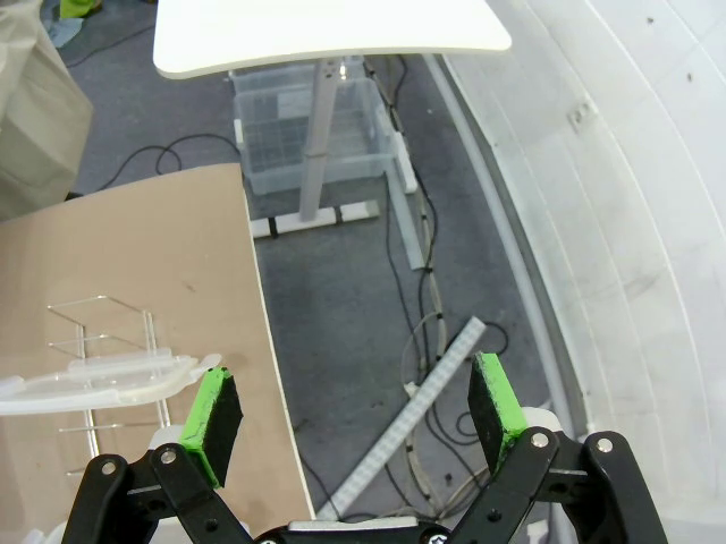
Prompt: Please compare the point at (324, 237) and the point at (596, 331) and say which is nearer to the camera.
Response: the point at (596, 331)

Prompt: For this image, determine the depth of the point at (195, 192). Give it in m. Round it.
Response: 0.47 m

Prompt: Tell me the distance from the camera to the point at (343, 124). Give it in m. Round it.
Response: 1.67 m

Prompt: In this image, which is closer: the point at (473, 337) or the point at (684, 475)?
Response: the point at (684, 475)

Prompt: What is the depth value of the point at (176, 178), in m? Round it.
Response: 0.47 m

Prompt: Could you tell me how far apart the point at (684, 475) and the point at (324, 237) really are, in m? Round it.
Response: 1.44 m

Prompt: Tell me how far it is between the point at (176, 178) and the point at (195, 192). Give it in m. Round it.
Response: 0.04 m

